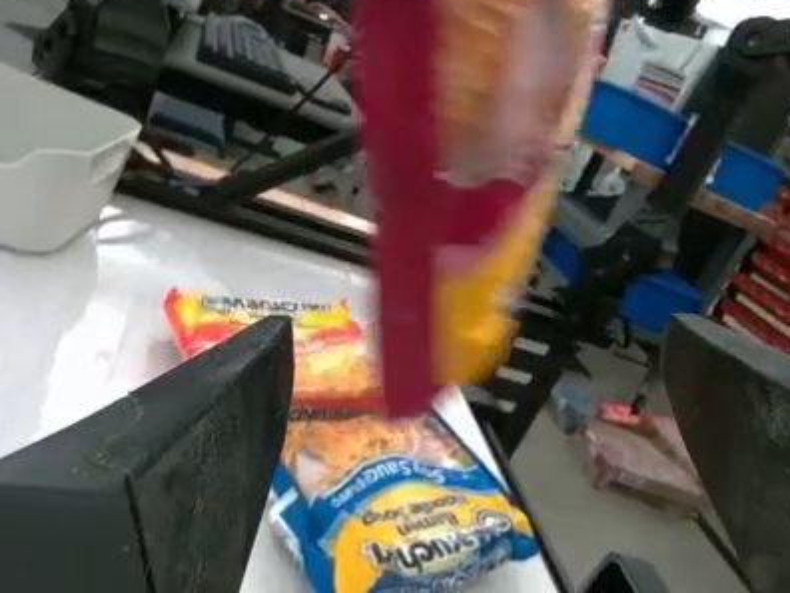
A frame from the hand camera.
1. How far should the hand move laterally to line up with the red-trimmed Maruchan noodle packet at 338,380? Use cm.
left 6.1 cm
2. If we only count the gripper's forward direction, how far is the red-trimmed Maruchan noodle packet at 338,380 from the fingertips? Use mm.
247 mm
